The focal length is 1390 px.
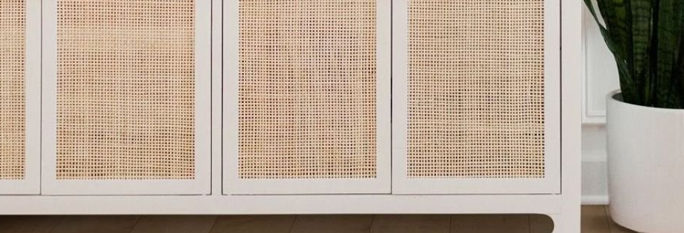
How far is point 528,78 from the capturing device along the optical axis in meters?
2.58

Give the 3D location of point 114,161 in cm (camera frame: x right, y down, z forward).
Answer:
(-42, 8, 266)

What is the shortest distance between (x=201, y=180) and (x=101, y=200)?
0.63 ft

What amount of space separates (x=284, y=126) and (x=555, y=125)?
51 cm

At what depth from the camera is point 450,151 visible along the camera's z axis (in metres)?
2.61

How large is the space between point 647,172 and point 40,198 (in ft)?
3.84

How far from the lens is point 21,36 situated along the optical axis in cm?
264

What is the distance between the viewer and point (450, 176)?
2.61 metres

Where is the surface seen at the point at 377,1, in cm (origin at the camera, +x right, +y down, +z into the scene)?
(7, -21, 258)

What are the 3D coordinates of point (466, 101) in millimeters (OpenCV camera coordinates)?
(233, -28, 2597)

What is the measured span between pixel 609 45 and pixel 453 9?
399 millimetres

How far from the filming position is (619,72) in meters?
2.81

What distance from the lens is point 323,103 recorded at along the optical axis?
262cm

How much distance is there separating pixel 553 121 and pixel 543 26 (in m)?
0.18

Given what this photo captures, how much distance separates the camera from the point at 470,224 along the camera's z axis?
2.93 meters

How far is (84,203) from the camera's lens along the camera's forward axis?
8.76 feet

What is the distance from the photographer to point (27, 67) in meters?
2.64

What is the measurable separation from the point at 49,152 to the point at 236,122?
1.15ft
